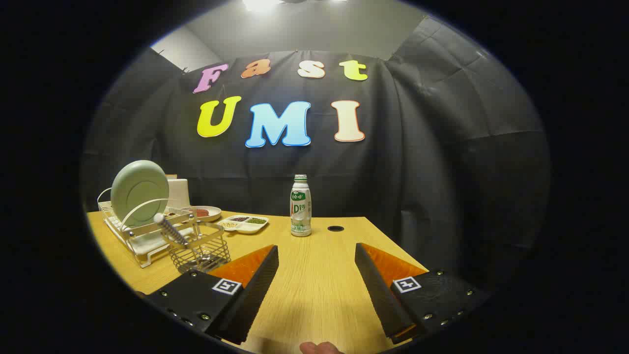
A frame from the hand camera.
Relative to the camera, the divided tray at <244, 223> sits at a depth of 47.6 centimetres.
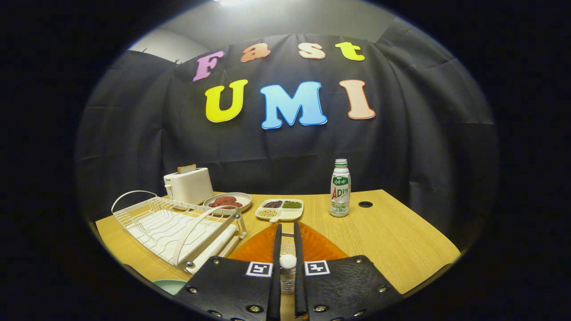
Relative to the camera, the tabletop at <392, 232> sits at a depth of 27.1 centimetres.
